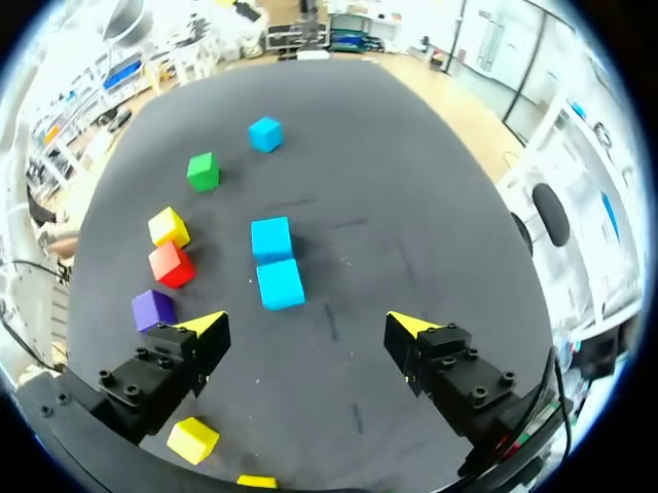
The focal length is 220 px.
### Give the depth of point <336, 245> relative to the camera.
19.8 cm

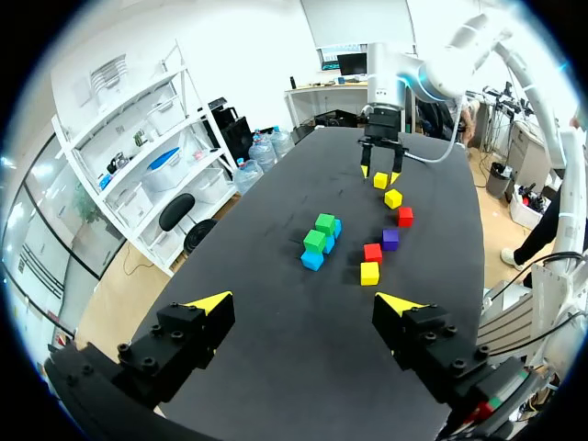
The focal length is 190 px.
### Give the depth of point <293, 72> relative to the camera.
236.3 cm

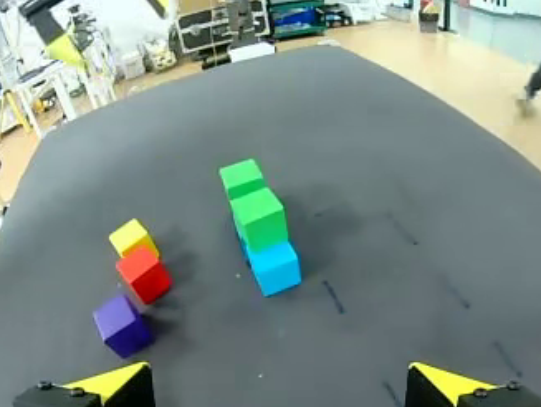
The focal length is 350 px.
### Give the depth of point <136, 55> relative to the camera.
344.3 cm

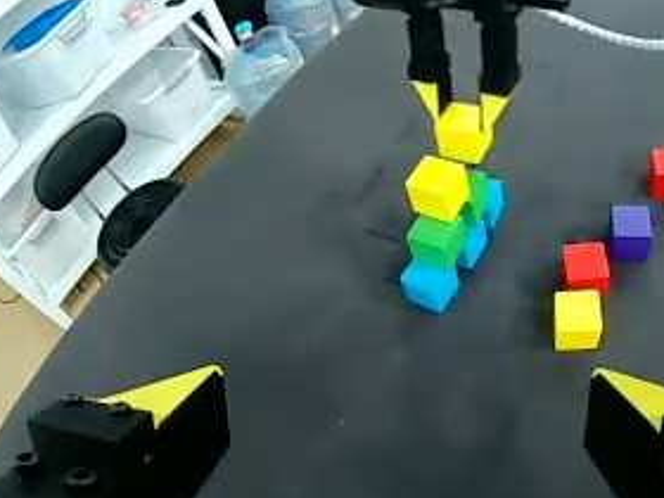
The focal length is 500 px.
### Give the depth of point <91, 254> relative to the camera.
157.5 cm

